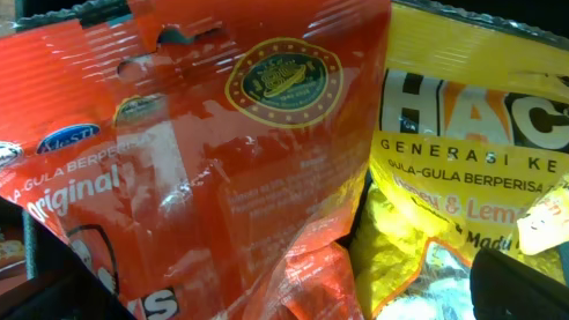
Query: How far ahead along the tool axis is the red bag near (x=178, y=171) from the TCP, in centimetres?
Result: approx. 0.5 cm
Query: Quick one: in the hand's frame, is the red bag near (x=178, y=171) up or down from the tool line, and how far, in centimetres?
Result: 2.9 cm up
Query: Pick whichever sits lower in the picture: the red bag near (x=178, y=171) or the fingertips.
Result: the fingertips
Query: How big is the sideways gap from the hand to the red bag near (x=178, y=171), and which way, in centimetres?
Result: 2.4 cm left
